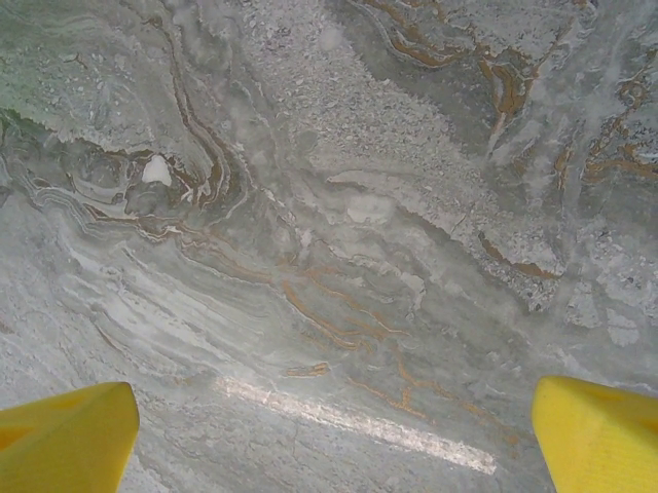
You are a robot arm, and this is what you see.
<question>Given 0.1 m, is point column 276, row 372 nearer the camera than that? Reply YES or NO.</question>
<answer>NO.</answer>
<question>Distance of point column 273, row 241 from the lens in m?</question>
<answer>0.221</answer>
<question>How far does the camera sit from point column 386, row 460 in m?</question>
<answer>0.204</answer>
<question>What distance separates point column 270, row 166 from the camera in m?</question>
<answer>0.221</answer>
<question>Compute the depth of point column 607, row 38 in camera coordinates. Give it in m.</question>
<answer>0.174</answer>
